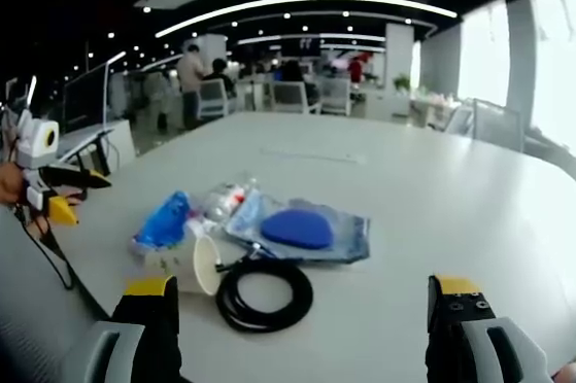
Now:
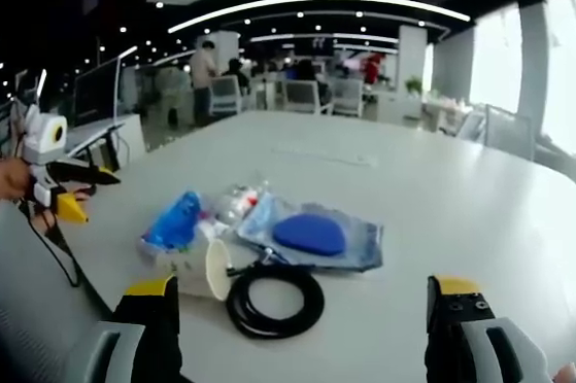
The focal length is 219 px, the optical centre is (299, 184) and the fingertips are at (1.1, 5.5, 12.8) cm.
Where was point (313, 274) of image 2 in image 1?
[301, 267]
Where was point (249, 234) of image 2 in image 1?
[237, 230]
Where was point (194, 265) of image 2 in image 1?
[182, 260]
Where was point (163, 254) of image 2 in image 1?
[152, 252]
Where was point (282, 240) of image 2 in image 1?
[270, 235]
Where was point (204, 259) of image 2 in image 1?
[192, 254]
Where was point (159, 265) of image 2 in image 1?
[148, 263]
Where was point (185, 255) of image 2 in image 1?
[174, 252]
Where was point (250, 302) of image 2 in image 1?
[240, 296]
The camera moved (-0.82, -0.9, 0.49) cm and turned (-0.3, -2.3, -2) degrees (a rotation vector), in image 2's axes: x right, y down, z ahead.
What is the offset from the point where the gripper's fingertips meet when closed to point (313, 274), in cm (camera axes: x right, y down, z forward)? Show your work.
Match in image 1: (301, 267)
Lens distortion: small
Corrected for the turn = (301, 267) rotated by (0.3, 2.3, 2) degrees = (307, 266)
Parallax in y = 266 − 274 = -8 px, too small to triangulate
Depth ≈ 26.8 cm
Right of the camera ≈ 1.9 cm
Down from the camera ≈ 11.8 cm
From the fingertips = (right, down, depth) − fingertips = (1.9, 11.8, 26.8) − (1.1, 5.5, 12.8) = (0.8, 6.3, 14.0) cm
Between the fingers? no
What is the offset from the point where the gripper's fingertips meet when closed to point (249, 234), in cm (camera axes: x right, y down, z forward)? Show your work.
Match in image 1: (237, 230)
Lens distortion: small
Corrected for the turn = (237, 230) rotated by (0.3, 2.3, 2) degrees = (245, 226)
Parallax in y = 226 − 234 = -8 px, too small to triangulate
Depth ≈ 31.8 cm
Right of the camera ≈ -7.4 cm
Down from the camera ≈ 7.5 cm
From the fingertips = (right, down, depth) − fingertips = (-7.4, 7.5, 31.8) − (1.1, 5.5, 12.8) = (-8.5, 2.0, 19.0) cm
Between the fingers? no
